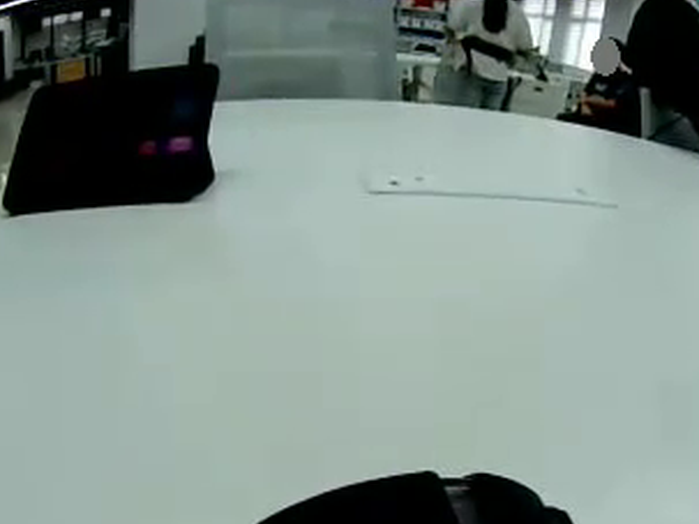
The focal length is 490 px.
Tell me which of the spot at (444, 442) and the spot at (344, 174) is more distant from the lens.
the spot at (344, 174)
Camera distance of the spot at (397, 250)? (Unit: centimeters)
37 cm
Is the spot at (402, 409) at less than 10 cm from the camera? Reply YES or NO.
NO
